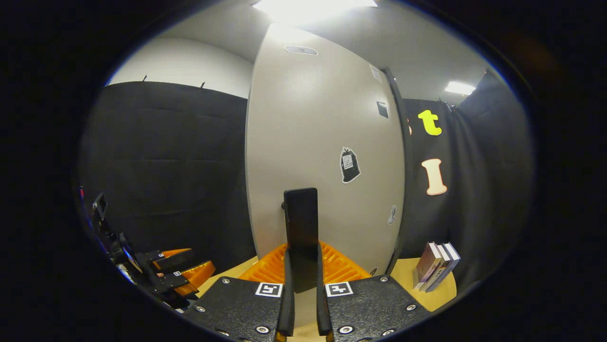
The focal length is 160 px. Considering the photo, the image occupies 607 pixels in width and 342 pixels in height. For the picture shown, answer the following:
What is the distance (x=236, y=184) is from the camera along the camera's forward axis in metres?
1.239

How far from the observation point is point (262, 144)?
14.3cm

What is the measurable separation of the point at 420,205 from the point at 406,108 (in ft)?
3.114

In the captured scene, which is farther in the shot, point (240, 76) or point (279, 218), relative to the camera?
point (240, 76)

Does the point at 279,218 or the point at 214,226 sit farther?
the point at 214,226

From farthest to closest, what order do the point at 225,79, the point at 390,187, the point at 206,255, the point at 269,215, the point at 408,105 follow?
the point at 225,79, the point at 408,105, the point at 206,255, the point at 390,187, the point at 269,215

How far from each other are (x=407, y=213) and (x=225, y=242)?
129.0cm

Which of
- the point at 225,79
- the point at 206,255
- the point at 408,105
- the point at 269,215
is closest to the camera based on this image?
the point at 269,215

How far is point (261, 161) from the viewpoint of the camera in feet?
0.467

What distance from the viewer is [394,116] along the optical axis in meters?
0.307

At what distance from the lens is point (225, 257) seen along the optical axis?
0.991 metres

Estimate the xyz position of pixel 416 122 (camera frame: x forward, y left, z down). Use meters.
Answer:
(0.970, -0.961, -0.502)

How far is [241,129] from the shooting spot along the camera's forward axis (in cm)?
133.4

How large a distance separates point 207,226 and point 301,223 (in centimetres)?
118.1

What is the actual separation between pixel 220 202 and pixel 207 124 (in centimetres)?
75.0

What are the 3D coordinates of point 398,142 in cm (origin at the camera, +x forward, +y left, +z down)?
(30.8, -22.5, -8.8)

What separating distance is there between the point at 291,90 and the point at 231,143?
1267mm

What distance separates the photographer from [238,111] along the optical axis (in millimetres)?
1298

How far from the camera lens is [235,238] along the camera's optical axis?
1125 millimetres

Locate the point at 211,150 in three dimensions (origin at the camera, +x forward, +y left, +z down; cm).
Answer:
(106.2, 75.6, -22.4)

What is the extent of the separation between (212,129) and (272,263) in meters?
1.323

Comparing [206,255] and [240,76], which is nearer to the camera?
[206,255]

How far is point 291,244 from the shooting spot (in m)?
0.123
